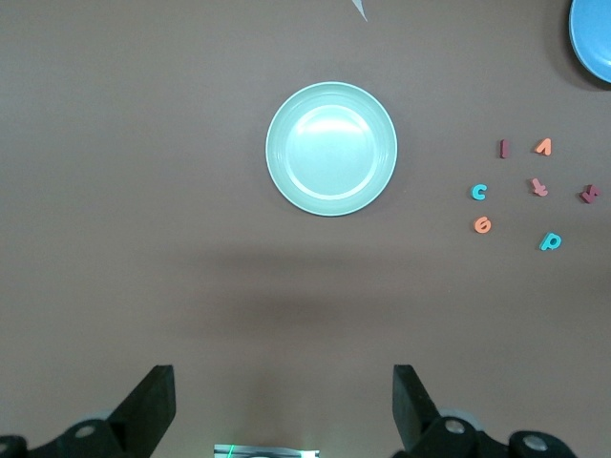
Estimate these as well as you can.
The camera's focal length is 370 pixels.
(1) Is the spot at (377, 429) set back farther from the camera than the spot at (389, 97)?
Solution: Yes.
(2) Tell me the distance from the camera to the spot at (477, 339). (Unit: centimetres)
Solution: Approximately 63.6 cm.
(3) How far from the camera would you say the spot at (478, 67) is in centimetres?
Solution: Approximately 55.5 cm.
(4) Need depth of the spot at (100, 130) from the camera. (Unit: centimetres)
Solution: Approximately 57.5 cm.
